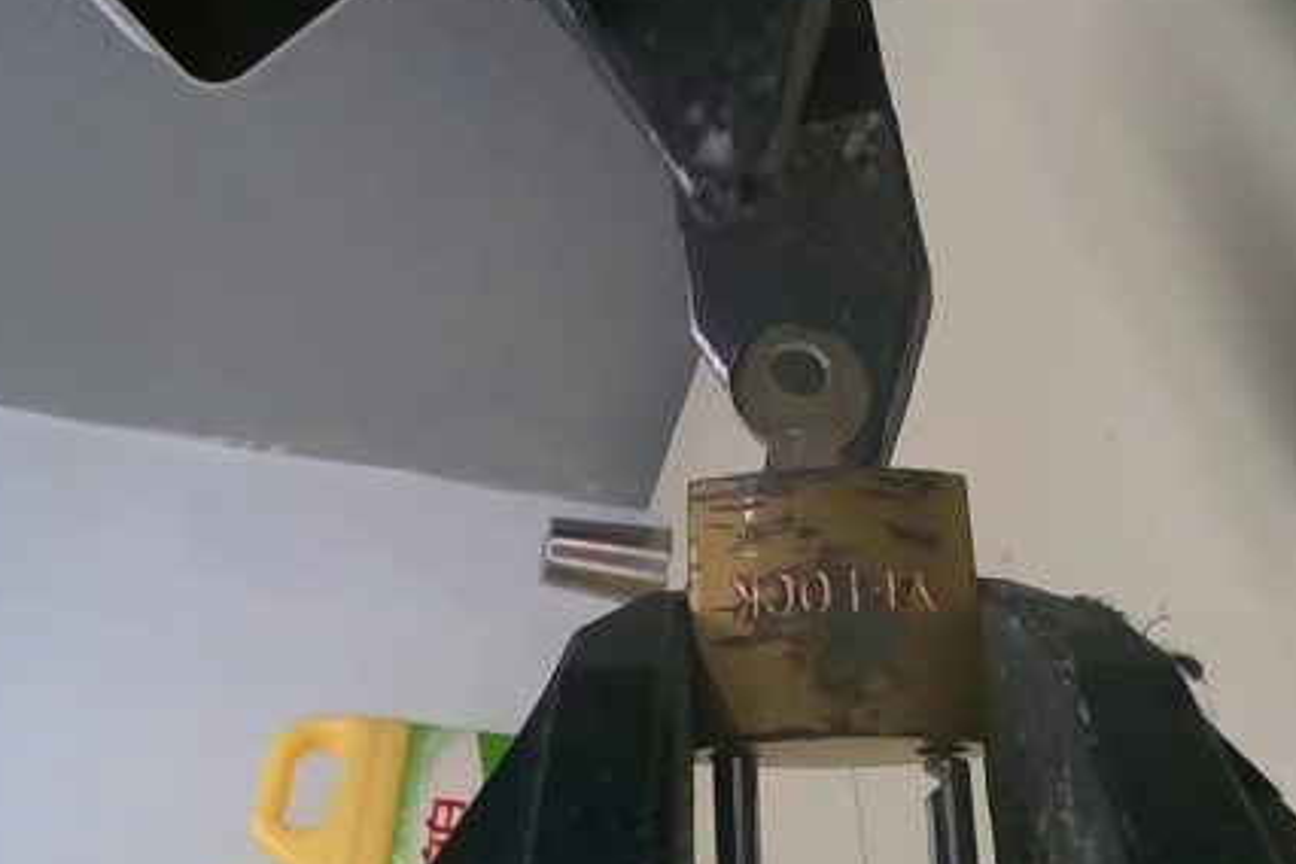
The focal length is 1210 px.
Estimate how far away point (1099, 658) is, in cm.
7.7
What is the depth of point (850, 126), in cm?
10.6
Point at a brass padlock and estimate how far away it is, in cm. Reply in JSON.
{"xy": [832, 576], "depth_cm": 9.7}
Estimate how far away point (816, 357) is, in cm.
11.4
